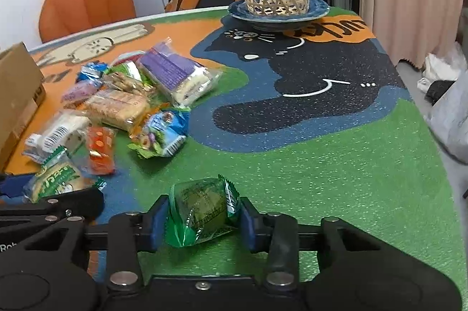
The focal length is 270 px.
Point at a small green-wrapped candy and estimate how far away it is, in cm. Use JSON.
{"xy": [200, 213], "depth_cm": 12.5}
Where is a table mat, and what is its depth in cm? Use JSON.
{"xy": [319, 188], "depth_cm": 16.9}
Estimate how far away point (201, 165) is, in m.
0.21
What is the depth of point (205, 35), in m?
0.41
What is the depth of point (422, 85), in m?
1.20
